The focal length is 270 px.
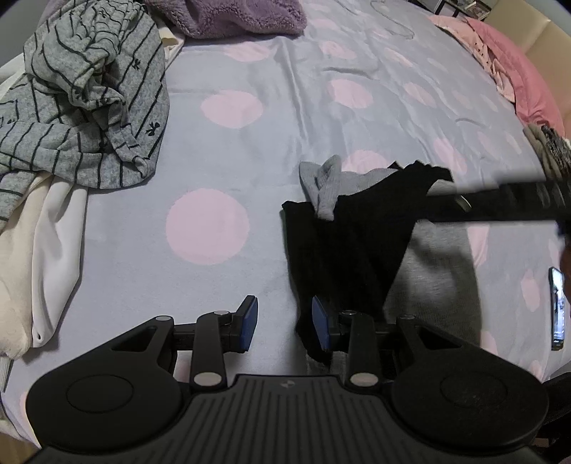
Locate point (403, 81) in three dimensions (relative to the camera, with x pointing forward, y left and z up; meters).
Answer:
(0.408, -0.220, 0.292)

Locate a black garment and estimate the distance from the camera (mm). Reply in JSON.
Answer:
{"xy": [350, 243], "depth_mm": 211}

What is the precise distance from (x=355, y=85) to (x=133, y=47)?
12.58 inches

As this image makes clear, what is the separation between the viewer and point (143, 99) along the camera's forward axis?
0.751ft

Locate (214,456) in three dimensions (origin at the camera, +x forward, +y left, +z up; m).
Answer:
(0.036, 0.013, -0.041)

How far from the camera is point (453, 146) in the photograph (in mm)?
357

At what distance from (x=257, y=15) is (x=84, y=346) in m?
0.485

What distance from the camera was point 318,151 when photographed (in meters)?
0.277

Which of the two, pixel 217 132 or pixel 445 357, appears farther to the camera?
pixel 217 132

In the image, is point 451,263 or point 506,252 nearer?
point 451,263

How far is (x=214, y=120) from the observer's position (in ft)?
0.870

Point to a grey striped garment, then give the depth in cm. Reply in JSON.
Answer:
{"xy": [89, 106], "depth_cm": 16.5}

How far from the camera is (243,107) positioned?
281 mm

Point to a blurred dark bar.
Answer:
[500, 203]

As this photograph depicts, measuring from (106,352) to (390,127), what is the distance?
377mm

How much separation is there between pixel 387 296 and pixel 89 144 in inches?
11.78

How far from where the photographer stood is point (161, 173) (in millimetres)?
229

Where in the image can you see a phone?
(556, 306)

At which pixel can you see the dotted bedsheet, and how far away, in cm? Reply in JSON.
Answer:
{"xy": [213, 160], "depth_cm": 24.6}

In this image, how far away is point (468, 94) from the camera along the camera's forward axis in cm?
50.6

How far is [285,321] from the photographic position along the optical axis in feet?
0.681

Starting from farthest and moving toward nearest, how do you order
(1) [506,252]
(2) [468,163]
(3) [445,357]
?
(2) [468,163] > (1) [506,252] > (3) [445,357]
